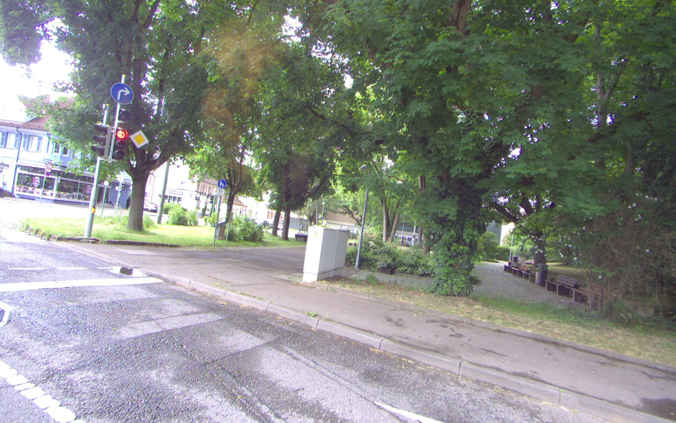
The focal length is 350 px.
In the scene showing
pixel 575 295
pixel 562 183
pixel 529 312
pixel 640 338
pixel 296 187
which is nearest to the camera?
pixel 562 183

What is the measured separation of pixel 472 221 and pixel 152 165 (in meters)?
14.3

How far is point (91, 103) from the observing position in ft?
51.1

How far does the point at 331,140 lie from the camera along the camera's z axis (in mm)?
10040

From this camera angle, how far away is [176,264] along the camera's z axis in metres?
8.89

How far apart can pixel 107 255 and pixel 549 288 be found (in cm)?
1725

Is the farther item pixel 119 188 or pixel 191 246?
pixel 119 188

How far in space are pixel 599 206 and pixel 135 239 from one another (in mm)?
13146

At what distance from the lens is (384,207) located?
41.0 metres

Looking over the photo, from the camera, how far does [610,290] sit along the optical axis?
787 centimetres

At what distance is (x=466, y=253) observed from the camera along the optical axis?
845 centimetres

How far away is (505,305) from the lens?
852 centimetres

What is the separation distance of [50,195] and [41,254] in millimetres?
37328

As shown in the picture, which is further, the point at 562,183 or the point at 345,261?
the point at 345,261

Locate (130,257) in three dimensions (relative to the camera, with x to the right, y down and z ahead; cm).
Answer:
(-550, 91, 914)

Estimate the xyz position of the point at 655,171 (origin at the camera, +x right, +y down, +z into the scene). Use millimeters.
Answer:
(8681, -1311, 9559)

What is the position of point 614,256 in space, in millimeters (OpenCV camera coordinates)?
(6032, 750, 7625)

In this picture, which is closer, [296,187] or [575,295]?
[575,295]

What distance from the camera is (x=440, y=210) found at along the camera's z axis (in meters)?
7.74

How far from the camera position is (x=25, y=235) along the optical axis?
34.5 feet

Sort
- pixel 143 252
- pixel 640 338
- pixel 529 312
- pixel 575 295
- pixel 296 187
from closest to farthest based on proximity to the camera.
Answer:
pixel 640 338, pixel 529 312, pixel 143 252, pixel 575 295, pixel 296 187

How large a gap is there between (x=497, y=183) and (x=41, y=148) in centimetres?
4584

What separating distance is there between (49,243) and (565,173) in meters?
12.7
